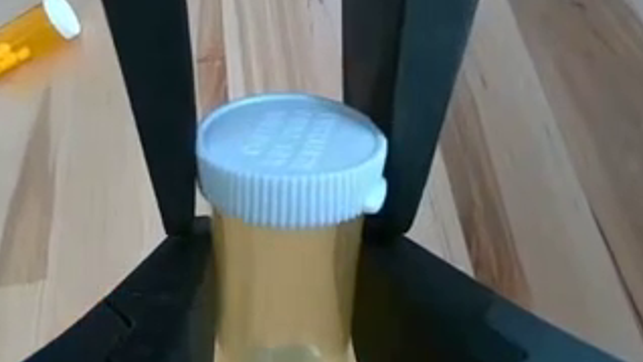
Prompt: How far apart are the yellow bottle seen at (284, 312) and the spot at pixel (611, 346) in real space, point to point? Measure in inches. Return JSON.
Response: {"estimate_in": 6.5}

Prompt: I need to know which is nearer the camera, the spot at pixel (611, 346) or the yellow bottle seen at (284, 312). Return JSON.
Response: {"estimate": "yellow bottle seen at (284, 312)"}

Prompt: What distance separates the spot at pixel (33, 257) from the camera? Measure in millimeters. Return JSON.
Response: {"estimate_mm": 294}

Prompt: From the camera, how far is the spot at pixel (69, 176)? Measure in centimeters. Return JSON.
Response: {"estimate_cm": 31.0}

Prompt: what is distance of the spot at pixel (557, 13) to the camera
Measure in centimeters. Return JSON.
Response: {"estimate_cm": 28.6}

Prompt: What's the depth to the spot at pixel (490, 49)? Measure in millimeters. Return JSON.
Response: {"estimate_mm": 286}

